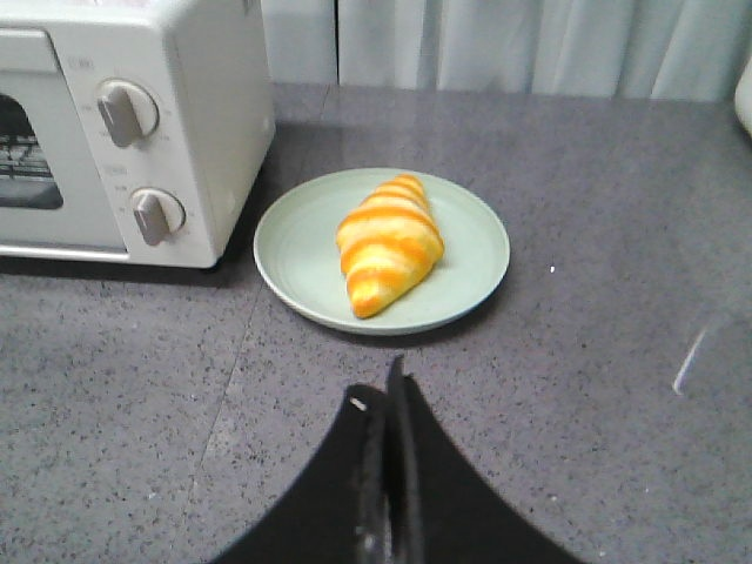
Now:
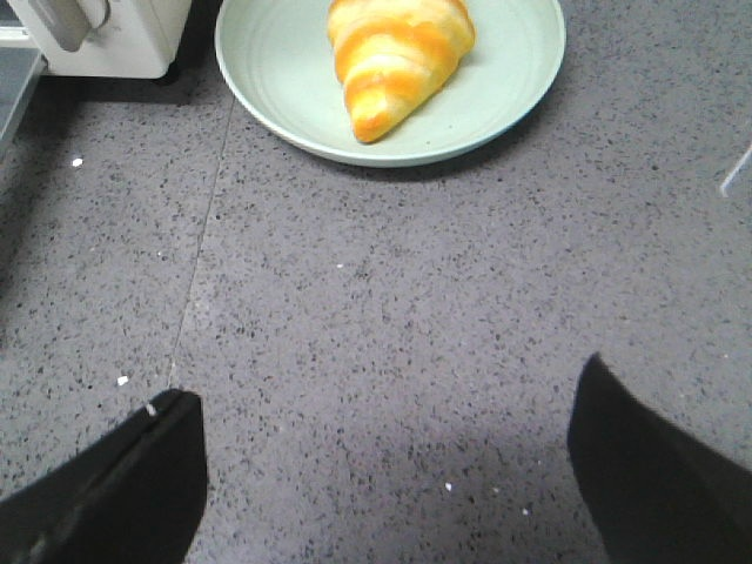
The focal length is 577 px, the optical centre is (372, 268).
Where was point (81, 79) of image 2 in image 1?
[146, 267]
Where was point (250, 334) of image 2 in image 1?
[260, 460]
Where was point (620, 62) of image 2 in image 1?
[554, 271]
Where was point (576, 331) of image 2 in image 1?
[526, 467]
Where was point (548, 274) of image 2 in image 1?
[503, 421]
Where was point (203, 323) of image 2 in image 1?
[223, 451]
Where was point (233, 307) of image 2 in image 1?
[248, 439]
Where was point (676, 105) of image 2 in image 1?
[597, 302]
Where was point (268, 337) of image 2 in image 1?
[275, 464]
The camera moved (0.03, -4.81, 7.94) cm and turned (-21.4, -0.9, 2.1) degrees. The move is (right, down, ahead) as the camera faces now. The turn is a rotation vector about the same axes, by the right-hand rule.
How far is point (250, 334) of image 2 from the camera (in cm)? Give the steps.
Match in image 1: (260, 460)
Lens distortion: small
Corrected for the turn = (260, 460) rotated by (21.4, 0.9, -2.1) degrees = (278, 241)
Disparity in y = 241 - 334 = -93 px
Pixels from centre = 241 - 268 = -27 px
Depth = (focal length · move down - pixels from centre · move ahead) / disparity = (577 · (-4.81) - (-27) · 7.94) / (-93) = (-2775.37 - (-214.38)) / (-93) = -2560.99 / (-93) = 27.5 cm
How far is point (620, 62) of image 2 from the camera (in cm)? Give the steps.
Match in image 1: (554, 271)
Lens distortion: small
Corrected for the turn = (554, 271) rotated by (21.4, 0.9, -2.1) degrees = (574, 37)
Disparity in x = 574 - 620 = -46 px
Pixels from centre = 574 - 372 = 202 px
Depth = (focal length · move right - pixels from centre · move ahead) / disparity = (577 · 0.03 - 202 · 7.94) / (-46) = (17.31 - 1603.88) / (-46) = -1586.57 / (-46) = 34.5 cm
